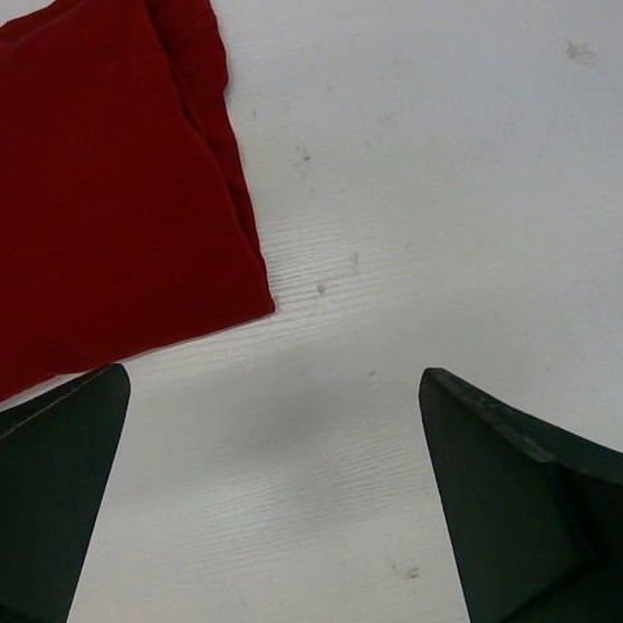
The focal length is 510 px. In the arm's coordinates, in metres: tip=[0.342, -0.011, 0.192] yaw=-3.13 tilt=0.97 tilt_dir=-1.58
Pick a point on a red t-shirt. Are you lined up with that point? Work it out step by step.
Red t-shirt: pixel (51, 195)
Where the gripper would land if it went straight down: (277, 368)
Gap right in the image ~ -0.131 m
Gap up in the image ~ 0.099 m
Image right, in the arm's axes = (cos(yaw), sin(yaw)) = (cos(-3.13), sin(-3.13)) = (-1.000, -0.012)
Image up, in the arm's axes = (-sin(yaw), cos(yaw)) = (0.012, -1.000)
Move = gap right * image right + gap up * image up = -0.131 * (-1.000, -0.012) + 0.099 * (0.012, -1.000) = (0.132, -0.097) m
Goal = tip + move = (0.342, -0.011) + (0.132, -0.097) = (0.474, -0.108) m
Length of the move = sqrt(0.132**2 + (-0.097)**2) = 0.164 m
Lined up (within 0.02 m)? 0.164 >= 0.02, so no
